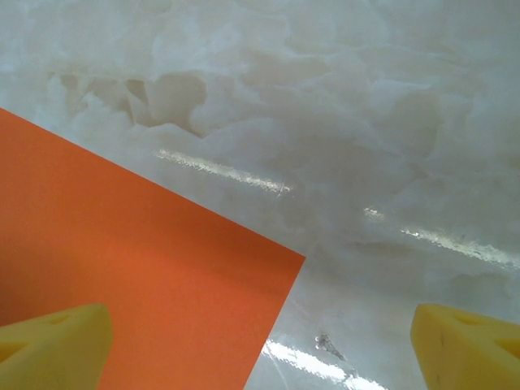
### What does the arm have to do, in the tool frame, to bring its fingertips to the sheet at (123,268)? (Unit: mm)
Left 65 mm, down 23 mm and forward 53 mm.

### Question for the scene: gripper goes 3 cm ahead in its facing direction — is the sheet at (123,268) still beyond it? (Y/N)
Y.

